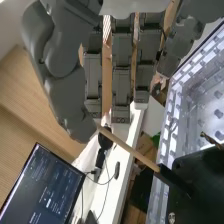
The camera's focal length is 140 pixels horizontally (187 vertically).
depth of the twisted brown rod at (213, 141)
0.09 metres
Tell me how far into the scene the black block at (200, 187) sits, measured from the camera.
0.15 metres
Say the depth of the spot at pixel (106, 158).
0.85 metres
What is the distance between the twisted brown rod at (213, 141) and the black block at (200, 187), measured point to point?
0.08 metres
